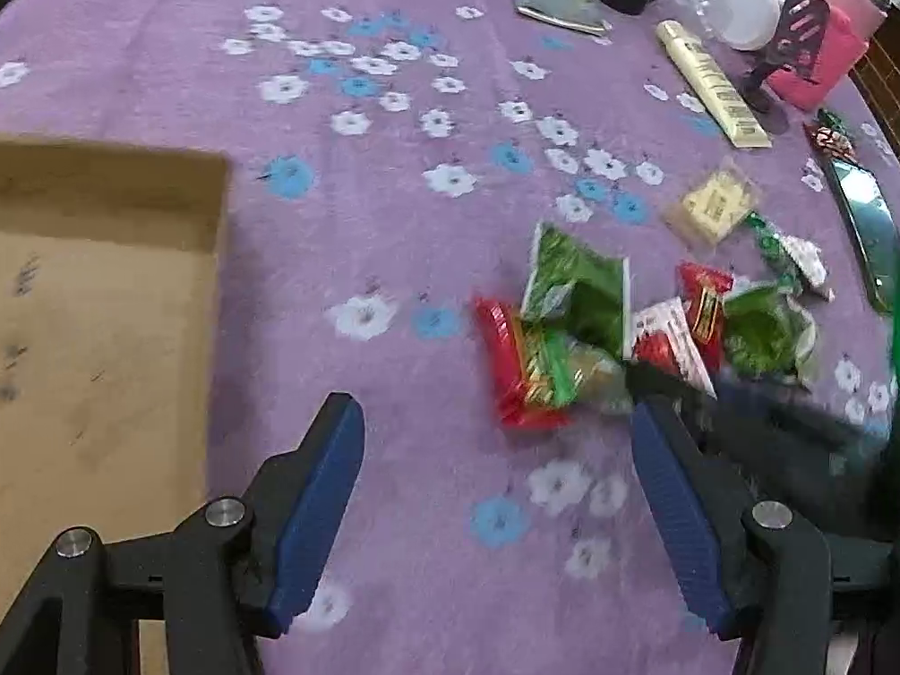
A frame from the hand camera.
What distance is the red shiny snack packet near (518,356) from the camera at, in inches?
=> 8.7in
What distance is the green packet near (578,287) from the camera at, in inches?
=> 9.3in
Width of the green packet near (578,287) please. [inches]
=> 1.9in
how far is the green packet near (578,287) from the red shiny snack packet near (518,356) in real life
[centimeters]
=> 4.1cm
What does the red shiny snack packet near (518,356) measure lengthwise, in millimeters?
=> 55mm
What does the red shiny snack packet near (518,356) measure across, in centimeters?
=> 2.5cm
